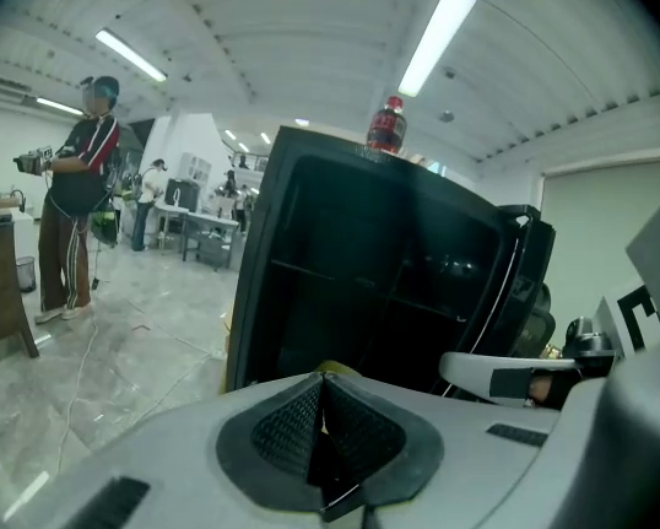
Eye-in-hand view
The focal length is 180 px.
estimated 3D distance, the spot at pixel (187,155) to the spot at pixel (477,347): 4568 mm
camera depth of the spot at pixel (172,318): 1174 mm
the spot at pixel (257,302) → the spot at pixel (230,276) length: 2570 mm
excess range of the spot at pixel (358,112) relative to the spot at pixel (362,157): 2153 mm
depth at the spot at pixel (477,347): 251 mm
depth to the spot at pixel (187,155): 2794 mm
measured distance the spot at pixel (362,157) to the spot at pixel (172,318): 1728 mm
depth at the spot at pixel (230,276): 2429 mm
